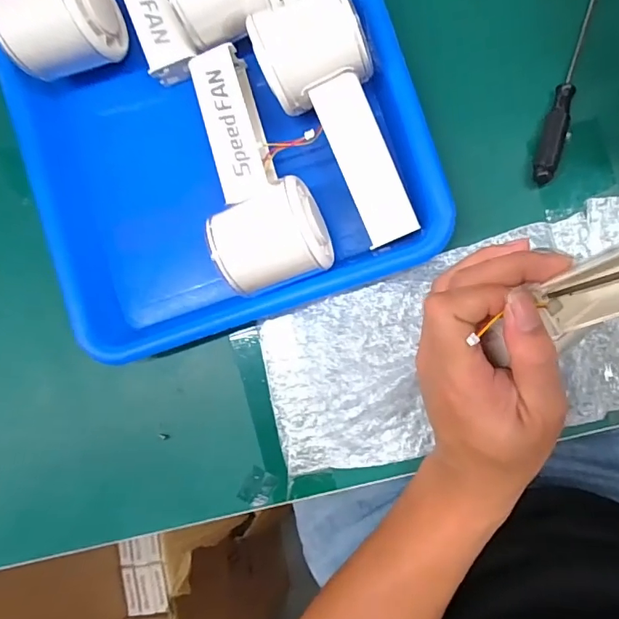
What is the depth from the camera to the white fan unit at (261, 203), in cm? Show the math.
Edge pixels: (192, 59), (290, 281)
Actual size across the line of sight: about 14.5 cm
Size in the image = sqrt((290 - 192)^2 + (281 - 59)^2) = 243 px
Focal length: about 480 px
Depth = focal length * actual size / size in the image = 480 * 14.5 / 243 = 28.6 cm
